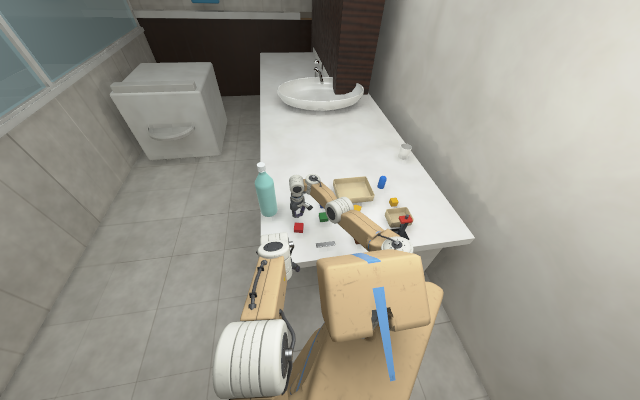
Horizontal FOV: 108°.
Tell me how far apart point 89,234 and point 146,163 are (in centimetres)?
110.4

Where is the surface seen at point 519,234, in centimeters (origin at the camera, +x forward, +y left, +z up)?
(120.1, -102.2, -17.7)

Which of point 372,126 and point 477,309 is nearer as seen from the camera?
point 477,309

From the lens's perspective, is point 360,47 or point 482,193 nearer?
point 482,193

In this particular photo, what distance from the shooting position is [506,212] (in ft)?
4.134

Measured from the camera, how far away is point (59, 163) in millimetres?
1949

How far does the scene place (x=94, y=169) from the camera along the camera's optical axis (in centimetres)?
230.6

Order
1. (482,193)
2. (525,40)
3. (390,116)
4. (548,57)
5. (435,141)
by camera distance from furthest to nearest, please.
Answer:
(390,116), (435,141), (482,193), (525,40), (548,57)

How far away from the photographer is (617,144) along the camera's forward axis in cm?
82.0

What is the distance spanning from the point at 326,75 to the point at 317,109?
859 mm

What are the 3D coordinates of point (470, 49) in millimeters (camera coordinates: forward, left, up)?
(1383, -887, 887)

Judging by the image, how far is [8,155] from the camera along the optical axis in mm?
1590

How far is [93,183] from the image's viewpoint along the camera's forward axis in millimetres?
2276

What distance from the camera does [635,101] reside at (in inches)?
30.29

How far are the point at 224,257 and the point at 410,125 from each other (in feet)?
6.696

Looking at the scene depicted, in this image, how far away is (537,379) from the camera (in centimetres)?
118.4

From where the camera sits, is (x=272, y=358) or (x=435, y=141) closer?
(x=272, y=358)

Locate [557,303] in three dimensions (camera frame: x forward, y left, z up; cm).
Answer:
(105.9, -107.2, -46.7)

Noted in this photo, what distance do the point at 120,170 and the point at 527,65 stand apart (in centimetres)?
361.4

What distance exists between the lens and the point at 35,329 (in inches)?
64.83

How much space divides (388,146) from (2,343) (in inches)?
112.76

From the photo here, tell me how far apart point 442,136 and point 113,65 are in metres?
3.627

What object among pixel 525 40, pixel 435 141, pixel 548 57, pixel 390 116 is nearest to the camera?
pixel 548 57
